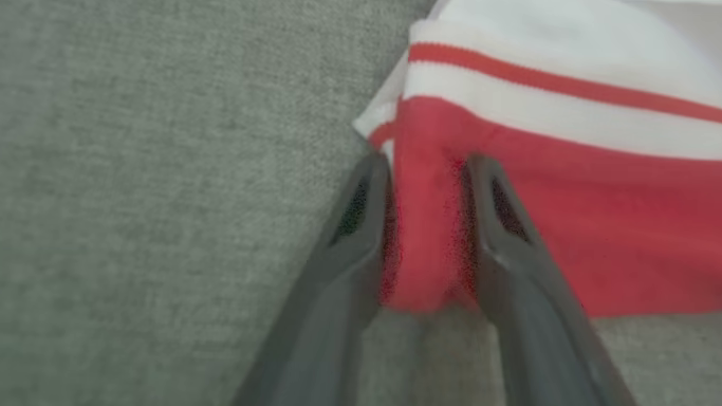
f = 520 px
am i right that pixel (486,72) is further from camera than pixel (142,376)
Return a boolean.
True

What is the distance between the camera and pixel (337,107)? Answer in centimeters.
10.0 cm.

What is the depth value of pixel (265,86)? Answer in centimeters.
9.7 cm.

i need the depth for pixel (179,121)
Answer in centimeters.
9.1 cm.

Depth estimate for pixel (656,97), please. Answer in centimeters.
10.6 cm.

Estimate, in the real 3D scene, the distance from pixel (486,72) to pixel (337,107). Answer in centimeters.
3.0 cm.

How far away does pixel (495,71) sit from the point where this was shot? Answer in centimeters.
9.9 cm.

